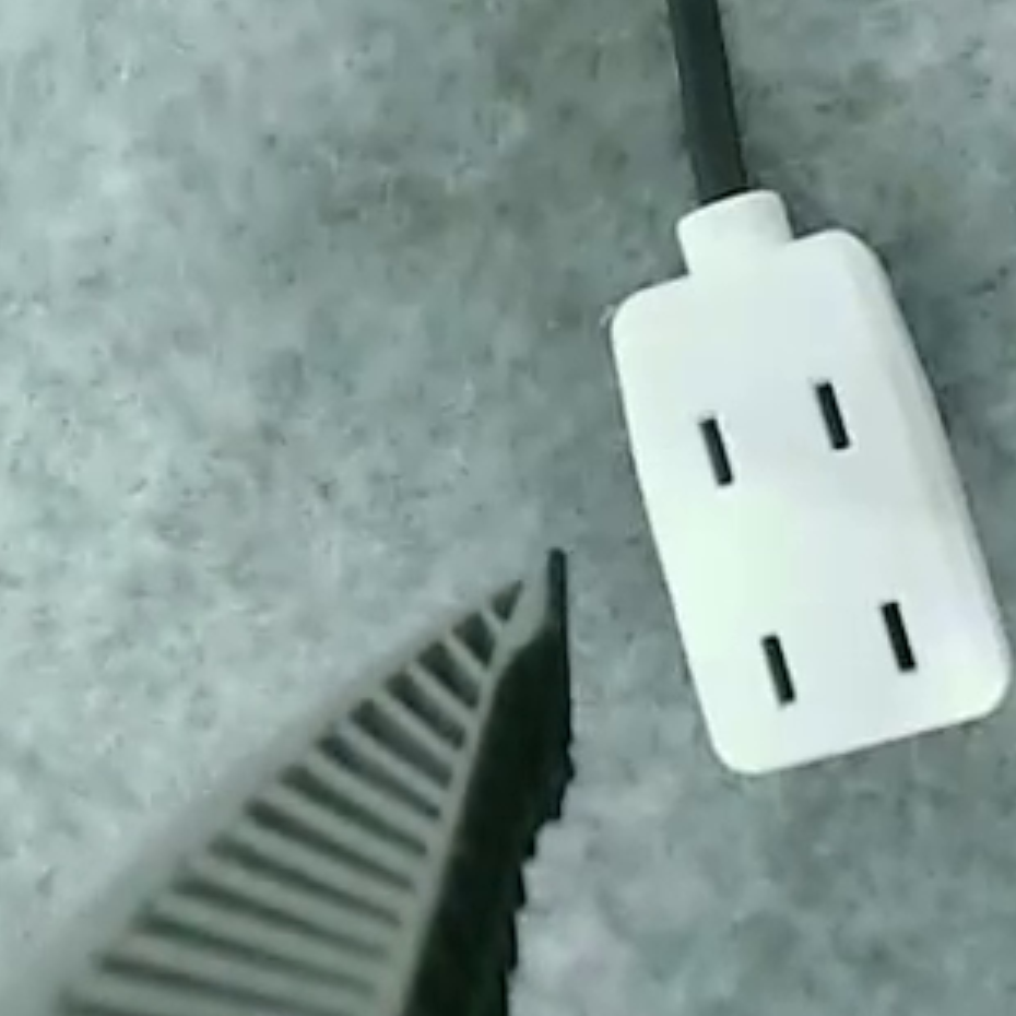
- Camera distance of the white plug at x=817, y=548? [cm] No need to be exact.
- ~14 cm
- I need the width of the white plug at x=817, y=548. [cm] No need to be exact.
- ~3 cm
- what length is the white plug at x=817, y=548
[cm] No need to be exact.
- ~6 cm
